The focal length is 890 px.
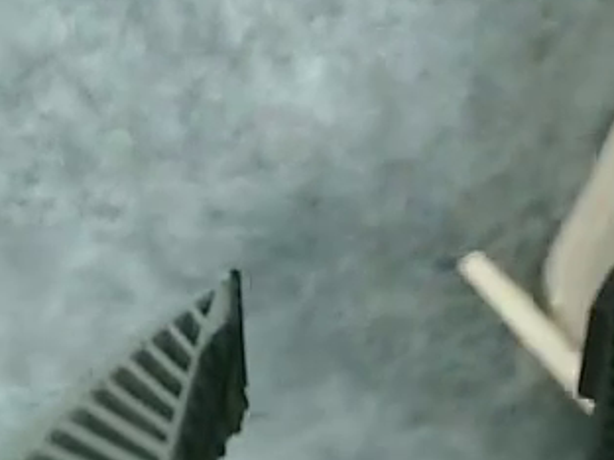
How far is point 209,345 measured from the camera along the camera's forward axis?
0.369 feet

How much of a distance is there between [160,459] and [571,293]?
0.08m

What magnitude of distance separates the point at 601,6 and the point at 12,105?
0.09 meters

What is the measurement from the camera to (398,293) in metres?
0.14

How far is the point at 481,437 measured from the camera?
0.15 m

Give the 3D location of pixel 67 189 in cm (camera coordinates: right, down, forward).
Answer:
(-3.5, -0.6, 13.3)

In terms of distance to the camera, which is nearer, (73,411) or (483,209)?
(73,411)

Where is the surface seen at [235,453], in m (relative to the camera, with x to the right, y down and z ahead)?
(-0.011, 0.036, 0.145)

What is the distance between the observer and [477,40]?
0.449 feet

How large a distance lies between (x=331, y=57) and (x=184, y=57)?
2.2 centimetres

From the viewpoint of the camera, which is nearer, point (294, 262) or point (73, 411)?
point (73, 411)

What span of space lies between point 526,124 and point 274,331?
5.2 centimetres

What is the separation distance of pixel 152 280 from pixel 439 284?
0.149 ft

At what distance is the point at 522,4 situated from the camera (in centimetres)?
13.7

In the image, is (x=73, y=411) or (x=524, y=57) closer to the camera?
(x=73, y=411)

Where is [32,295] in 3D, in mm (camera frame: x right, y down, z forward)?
(-41, 10, 136)

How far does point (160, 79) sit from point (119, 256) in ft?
0.09

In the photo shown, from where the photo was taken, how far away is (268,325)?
0.464ft

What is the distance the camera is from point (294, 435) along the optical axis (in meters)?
0.15

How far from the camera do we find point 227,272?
0.14 meters

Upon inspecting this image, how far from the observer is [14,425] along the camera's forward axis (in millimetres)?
140
